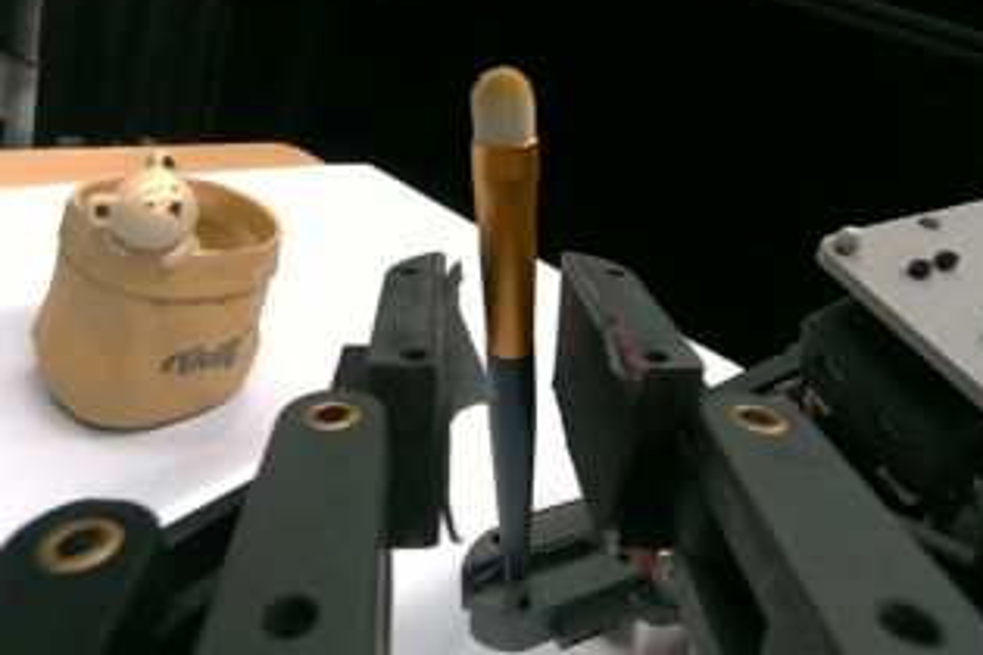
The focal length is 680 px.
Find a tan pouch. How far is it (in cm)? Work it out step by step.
Pixel: (157, 319)
Edge pixels: (54, 268), (259, 323)
Size in the image = sqrt((259 - 54)^2 + (323 - 268)^2) = 212 px
Actual size ≈ 7.6 cm
Depth = focal length * actual size / size in the image = 680 * 7.6 / 212 = 24.4 cm
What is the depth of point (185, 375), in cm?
25.3
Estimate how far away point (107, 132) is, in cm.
177.0
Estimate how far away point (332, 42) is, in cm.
122.6
